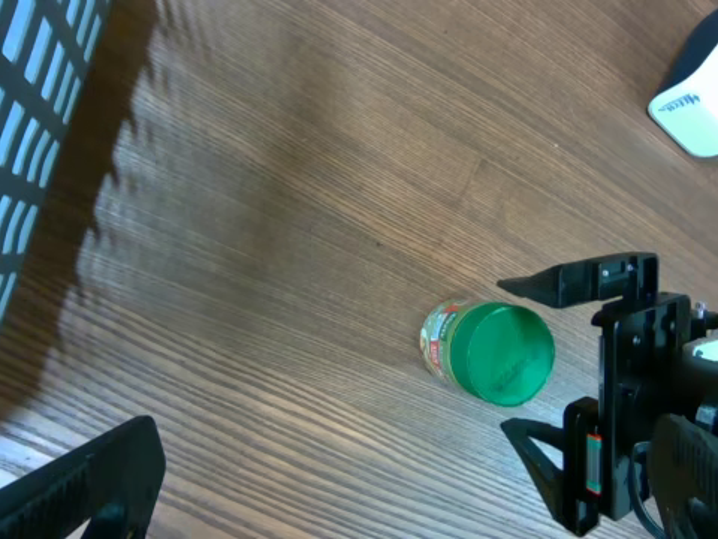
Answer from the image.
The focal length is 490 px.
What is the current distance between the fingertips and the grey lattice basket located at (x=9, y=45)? 19.9 centimetres.
